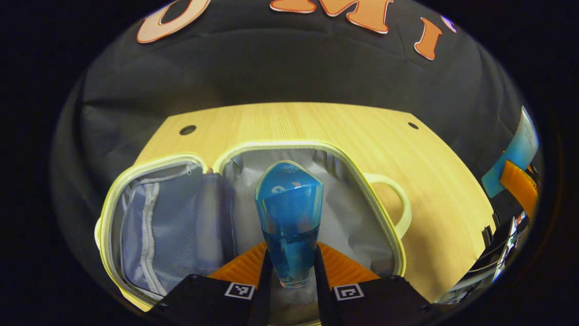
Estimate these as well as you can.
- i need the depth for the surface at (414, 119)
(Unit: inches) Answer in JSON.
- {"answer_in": 22.8}
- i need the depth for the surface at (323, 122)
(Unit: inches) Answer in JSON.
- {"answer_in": 18.1}
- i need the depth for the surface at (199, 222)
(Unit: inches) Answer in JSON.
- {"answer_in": 5.7}
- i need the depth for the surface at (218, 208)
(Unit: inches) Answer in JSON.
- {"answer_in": 6.6}
